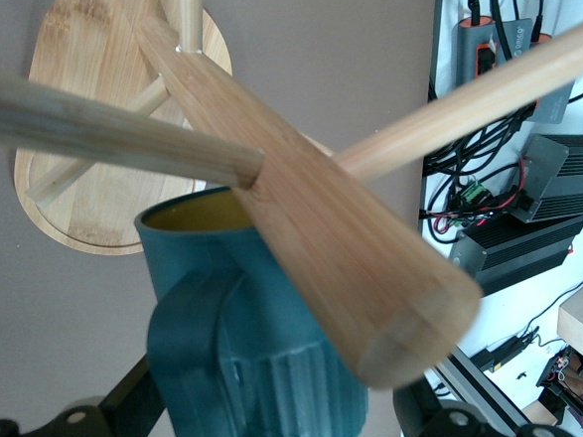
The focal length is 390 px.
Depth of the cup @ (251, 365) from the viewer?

About 107 millimetres.

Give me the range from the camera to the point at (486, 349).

About 933 millimetres.

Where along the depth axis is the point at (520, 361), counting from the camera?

About 1111 millimetres.

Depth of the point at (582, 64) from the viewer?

About 75 millimetres.

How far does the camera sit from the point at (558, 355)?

About 1264 millimetres.

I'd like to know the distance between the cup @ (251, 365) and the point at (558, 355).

About 1543 millimetres.

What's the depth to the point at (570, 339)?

About 1053 millimetres.

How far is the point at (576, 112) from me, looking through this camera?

About 549 millimetres.

